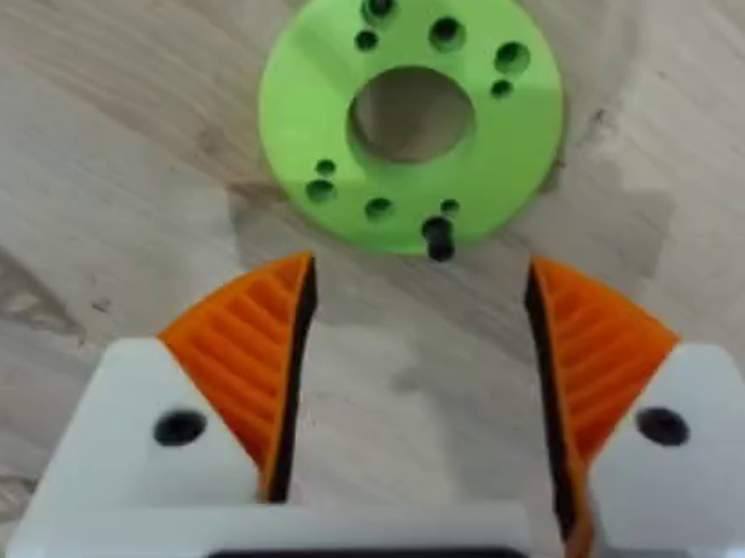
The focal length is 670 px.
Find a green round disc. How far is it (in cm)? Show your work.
Pixel: (410, 13)
Edge pixels: (306, 213), (515, 4)
Apparent span = √((515 − 306)² + (213 − 4)²) = 296 px
True span ≈ 8.4 cm
Depth = focal length × true span ÷ apparent span = 670 × 8.4 ÷ 296 = 19.0 cm
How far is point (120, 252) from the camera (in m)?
0.232
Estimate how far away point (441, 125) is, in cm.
20.8
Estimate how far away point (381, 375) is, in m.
0.266
